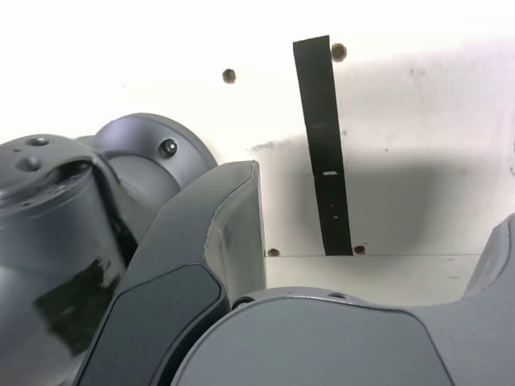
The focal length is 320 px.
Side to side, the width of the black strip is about 0.8 inches.
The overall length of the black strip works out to 5.8 inches.
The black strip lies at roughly 6.8 inches from the camera.
